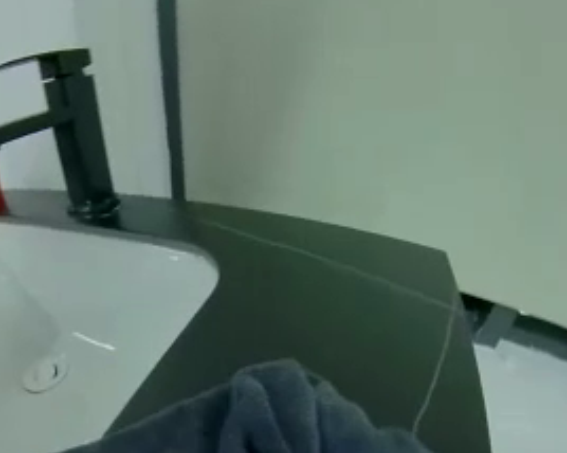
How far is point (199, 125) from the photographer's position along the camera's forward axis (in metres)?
0.65

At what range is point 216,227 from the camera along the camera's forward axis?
0.935 feet

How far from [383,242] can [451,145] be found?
0.37m

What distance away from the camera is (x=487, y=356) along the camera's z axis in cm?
63.0

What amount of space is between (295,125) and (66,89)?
1.307 ft

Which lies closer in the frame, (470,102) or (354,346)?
(354,346)

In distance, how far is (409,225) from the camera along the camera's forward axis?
1.999ft

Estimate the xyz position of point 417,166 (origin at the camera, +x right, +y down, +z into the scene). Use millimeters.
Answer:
(231, -111, 567)

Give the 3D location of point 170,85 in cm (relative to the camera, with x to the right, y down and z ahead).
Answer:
(-20.9, -28.6, 61.6)

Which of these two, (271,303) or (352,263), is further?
(352,263)

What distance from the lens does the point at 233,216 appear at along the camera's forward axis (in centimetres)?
30.9

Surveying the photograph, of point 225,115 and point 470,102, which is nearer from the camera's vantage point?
point 470,102

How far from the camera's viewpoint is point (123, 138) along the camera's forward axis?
20.59 inches

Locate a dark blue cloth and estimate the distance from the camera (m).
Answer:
(263,428), 0.086 m

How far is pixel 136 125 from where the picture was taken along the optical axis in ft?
1.82

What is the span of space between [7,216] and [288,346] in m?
0.38

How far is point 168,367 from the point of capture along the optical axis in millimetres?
129

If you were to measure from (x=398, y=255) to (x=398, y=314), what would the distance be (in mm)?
77
